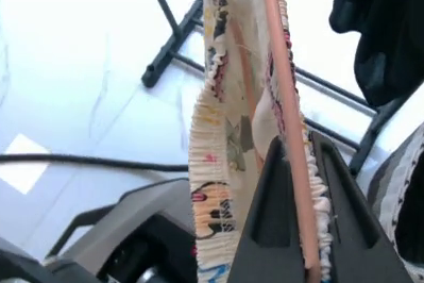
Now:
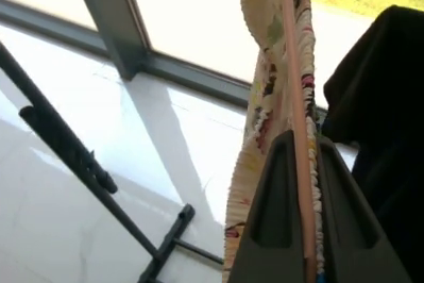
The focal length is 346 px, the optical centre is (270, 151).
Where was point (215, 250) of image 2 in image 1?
hidden
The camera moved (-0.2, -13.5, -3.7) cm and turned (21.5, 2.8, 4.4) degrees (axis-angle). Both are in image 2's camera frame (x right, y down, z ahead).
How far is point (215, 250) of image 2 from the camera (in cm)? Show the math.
Match in image 1: hidden, so can't triangulate
Depth by eye: about 90.1 cm
